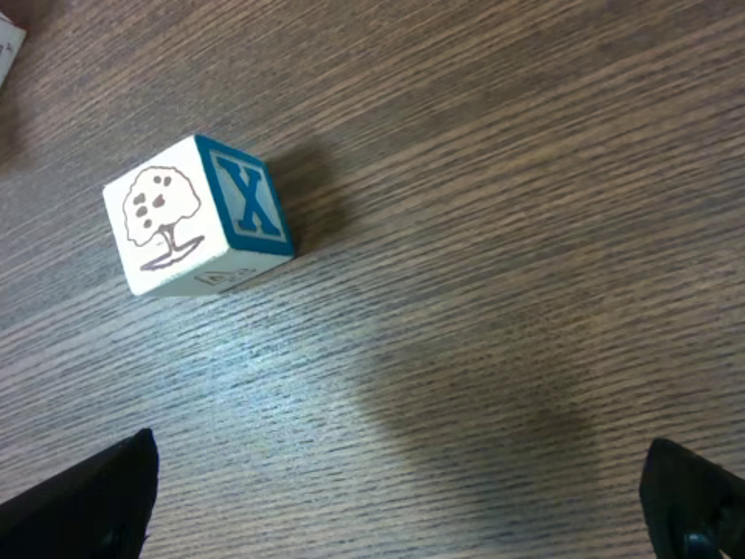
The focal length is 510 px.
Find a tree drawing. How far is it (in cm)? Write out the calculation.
Location: (162, 202)
Edges: (154, 166), (171, 264)
Size in the image = √((171 − 154)² + (264 − 166)²) = 99 px
Physical size ≈ 2.4 cm
Distance = focal length × physical size / size in the image = 510 × 2.4 / 99 = 12.4 cm
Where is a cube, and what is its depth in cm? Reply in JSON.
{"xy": [196, 216], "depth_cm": 11.6}
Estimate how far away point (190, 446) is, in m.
0.15
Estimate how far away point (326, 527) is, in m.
0.14
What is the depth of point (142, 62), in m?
0.16
